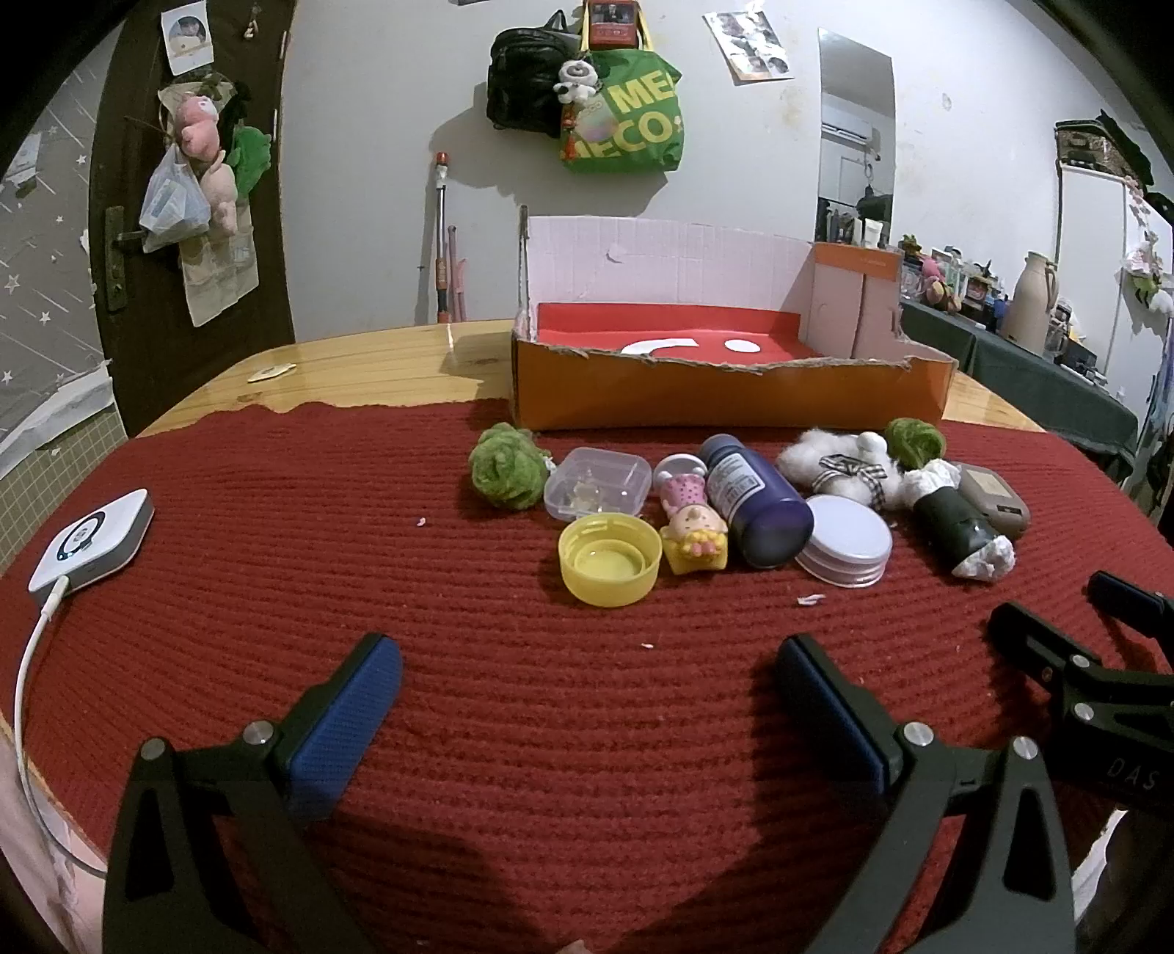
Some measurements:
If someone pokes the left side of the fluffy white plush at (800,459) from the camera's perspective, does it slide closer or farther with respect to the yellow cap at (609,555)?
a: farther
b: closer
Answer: a
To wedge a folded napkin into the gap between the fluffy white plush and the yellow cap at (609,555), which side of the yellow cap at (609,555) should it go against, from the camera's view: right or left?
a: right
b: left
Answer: a
